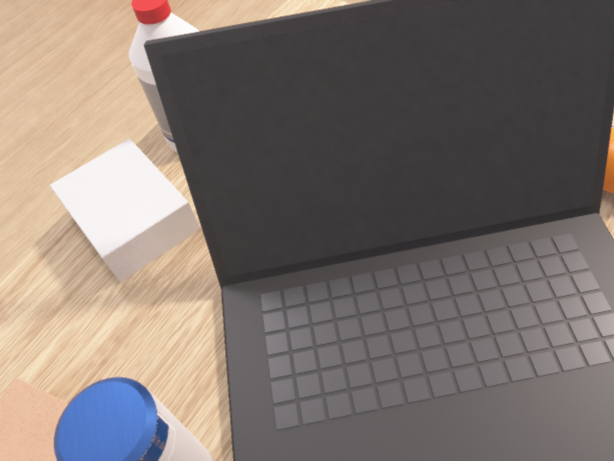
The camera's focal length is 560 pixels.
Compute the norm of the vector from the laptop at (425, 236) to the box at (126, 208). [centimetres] 25.9
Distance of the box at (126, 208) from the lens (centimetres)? 49.4
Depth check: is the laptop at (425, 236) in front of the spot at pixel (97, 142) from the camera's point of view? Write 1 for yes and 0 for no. 1
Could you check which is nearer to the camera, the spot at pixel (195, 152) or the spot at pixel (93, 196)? spot at pixel (195, 152)
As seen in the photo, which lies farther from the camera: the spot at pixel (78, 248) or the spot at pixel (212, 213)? spot at pixel (78, 248)
